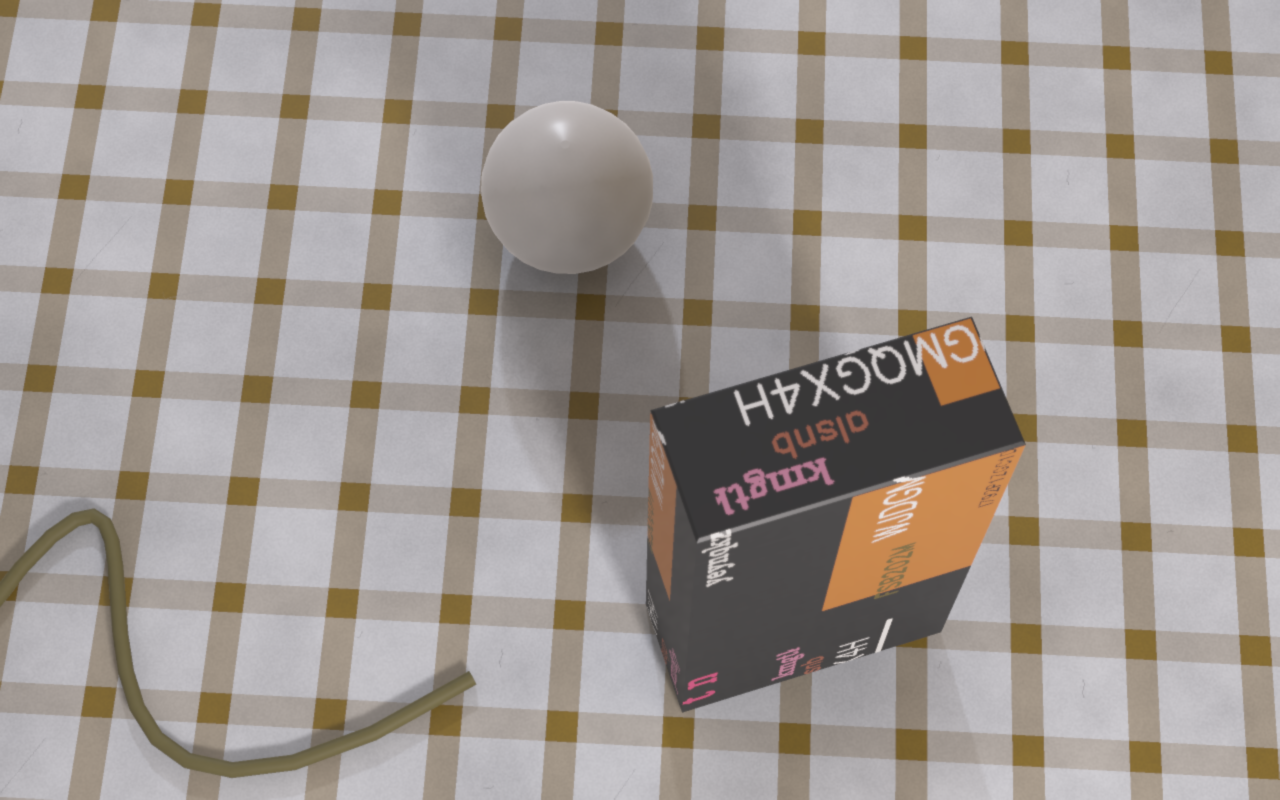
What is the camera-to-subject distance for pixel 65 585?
0.684m

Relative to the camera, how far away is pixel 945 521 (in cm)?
57.2

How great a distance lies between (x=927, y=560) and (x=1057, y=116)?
221mm

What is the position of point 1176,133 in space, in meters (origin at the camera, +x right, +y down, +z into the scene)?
(0.187, -0.093, 0.751)

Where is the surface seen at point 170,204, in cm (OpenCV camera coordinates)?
(-16.1, -6.7, 73.8)

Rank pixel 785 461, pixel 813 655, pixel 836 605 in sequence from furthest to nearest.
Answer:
pixel 813 655 > pixel 836 605 > pixel 785 461

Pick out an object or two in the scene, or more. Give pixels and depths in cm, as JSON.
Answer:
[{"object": "box", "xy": [822, 509], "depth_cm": 53.0}]

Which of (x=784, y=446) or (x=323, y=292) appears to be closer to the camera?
(x=784, y=446)

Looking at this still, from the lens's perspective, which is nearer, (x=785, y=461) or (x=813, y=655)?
(x=785, y=461)

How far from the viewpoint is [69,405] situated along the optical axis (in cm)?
70.8

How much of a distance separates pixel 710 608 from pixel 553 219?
0.535 ft

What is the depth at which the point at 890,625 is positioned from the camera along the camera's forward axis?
651 millimetres

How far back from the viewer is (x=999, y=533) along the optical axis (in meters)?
0.692

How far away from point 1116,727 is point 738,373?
16.6cm

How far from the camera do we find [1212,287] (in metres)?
0.727

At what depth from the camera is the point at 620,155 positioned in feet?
2.259

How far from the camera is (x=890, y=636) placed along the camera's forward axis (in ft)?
2.175

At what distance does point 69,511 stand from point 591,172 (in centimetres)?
20.0
